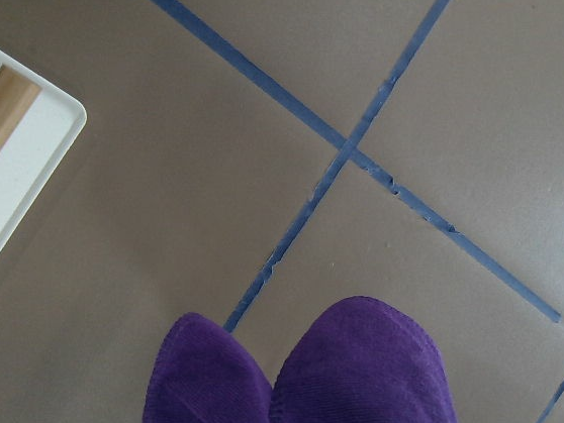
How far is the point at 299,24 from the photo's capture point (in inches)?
12.54

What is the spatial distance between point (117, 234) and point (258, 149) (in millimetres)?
110

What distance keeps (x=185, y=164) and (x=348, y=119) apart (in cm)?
12.4

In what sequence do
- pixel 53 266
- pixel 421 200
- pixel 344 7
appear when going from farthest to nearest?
1. pixel 421 200
2. pixel 344 7
3. pixel 53 266

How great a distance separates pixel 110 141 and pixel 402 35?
221 mm

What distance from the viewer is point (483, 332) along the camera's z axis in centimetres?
45.5

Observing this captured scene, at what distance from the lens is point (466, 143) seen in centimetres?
39.4

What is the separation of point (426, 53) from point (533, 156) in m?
0.152

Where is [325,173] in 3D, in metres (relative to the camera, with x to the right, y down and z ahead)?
(0.033, -0.029, 0.353)

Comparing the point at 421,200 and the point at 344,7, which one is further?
the point at 421,200

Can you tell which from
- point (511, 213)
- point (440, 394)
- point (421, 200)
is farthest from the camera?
point (511, 213)

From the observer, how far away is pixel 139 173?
0.997ft

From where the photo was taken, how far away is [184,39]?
29.5 centimetres

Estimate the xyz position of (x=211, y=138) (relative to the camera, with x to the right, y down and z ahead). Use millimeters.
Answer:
(-47, -49, 315)

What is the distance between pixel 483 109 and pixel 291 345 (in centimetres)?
25.2

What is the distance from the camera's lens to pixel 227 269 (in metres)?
0.342

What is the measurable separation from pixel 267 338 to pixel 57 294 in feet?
0.508

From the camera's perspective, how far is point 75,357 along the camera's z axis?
1.045 feet

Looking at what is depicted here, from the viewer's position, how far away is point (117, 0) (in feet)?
0.907

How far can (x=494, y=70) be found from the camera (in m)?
0.386

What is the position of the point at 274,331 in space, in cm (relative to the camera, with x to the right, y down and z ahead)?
(-0.6, 9.5, 36.8)

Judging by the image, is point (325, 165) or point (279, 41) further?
point (325, 165)

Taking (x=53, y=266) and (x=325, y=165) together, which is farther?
(x=325, y=165)
